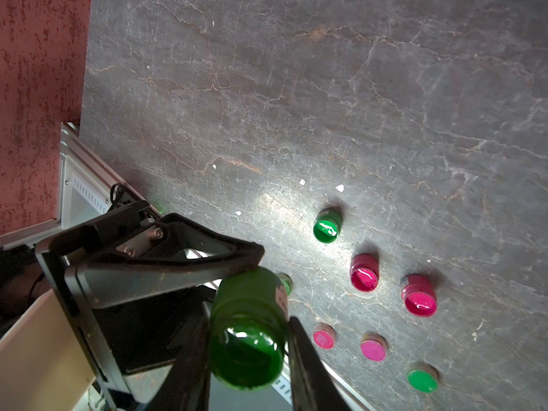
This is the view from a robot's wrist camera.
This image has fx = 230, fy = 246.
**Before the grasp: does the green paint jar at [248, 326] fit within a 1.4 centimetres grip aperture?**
No

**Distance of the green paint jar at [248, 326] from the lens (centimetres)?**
8.2 centimetres

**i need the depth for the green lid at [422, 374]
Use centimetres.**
29.8 centimetres

